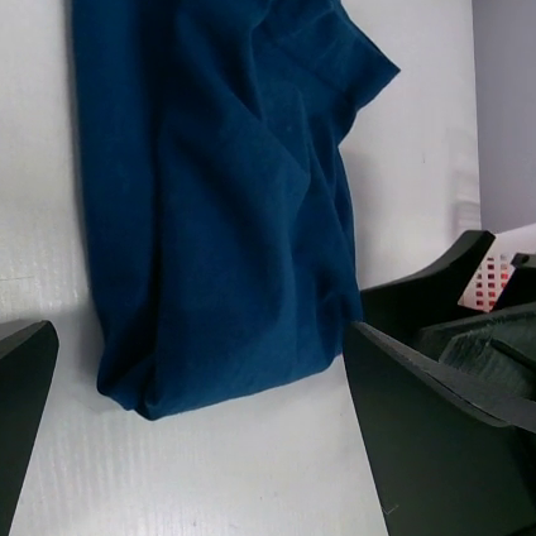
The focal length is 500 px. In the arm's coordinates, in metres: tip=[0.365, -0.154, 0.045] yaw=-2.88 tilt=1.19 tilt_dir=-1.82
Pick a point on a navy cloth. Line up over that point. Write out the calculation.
Navy cloth: at (225, 79)
Spot straight below the gripper: (160, 332)
Gap right in the picture ≈ 0.018 m
Gap up in the picture ≈ 0.085 m
Picture right, in the arm's axes = (cos(yaw), sin(yaw)) = (cos(-2.88), sin(-2.88)) = (-0.966, -0.259)
Picture up, in the arm's axes = (-sin(yaw), cos(yaw)) = (0.259, -0.966)
Move = gap right × picture right + gap up × picture up = 0.018 × (-0.966, -0.259) + 0.085 × (0.259, -0.966) = (0.005, -0.087) m
New position = tip + move = (0.365, -0.154) + (0.005, -0.087) = (0.370, -0.241) m
Distance to move = √(0.005² + (-0.087)²) = 0.087 m
Lined up already (within 0.02 m)? 0.087 ≥ 0.02, so no
